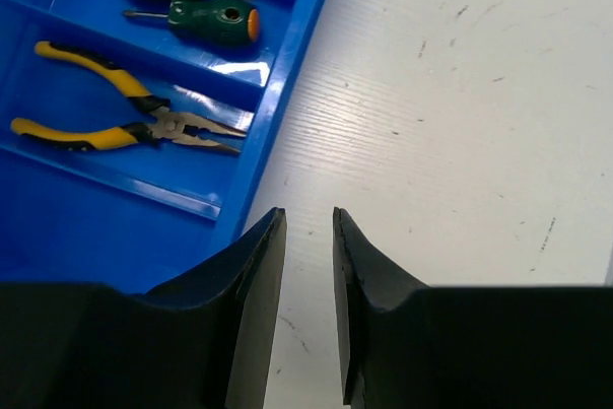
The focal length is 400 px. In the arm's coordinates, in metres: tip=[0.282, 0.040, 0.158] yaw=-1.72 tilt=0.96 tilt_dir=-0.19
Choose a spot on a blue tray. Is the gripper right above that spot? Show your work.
Blue tray: at (125, 218)
Where the gripper would land: (305, 210)
Offset right in the picture ≈ -0.128 m
Offset up in the picture ≈ -0.006 m
Picture right, in the arm's axes = (cos(yaw), sin(yaw)) = (cos(-1.72), sin(-1.72)) = (-0.149, -0.989)
Picture up, in the arm's axes = (-sin(yaw), cos(yaw)) = (0.989, -0.149)
Move = offset right × picture right + offset up × picture up = -0.128 × (-0.149, -0.989) + (-0.006) × (0.989, -0.149) = (0.013, 0.127) m
Target = tip + move = (0.282, 0.040) + (0.013, 0.127) = (0.295, 0.167) m
Length of the move = √(0.013² + 0.127²) = 0.128 m
Lined up (within 0.02 m)? 0.128 ≥ 0.02, so no
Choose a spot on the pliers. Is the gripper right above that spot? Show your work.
Pliers: at (175, 126)
Where the gripper would land: (305, 210)
Offset right in the picture ≈ -0.091 m
Offset up in the picture ≈ 0.058 m
Picture right, in the arm's axes = (cos(yaw), sin(yaw)) = (cos(-1.72), sin(-1.72)) = (-0.149, -0.989)
Picture up, in the arm's axes = (-sin(yaw), cos(yaw)) = (0.989, -0.149)
Move = offset right × picture right + offset up × picture up = -0.091 × (-0.149, -0.989) + 0.058 × (0.989, -0.149) = (0.071, 0.081) m
Target = tip + move = (0.282, 0.040) + (0.071, 0.081) = (0.353, 0.121) m
Length of the move = √(0.071² + 0.081²) = 0.108 m
Lined up (within 0.02 m)? 0.108 ≥ 0.02, so no
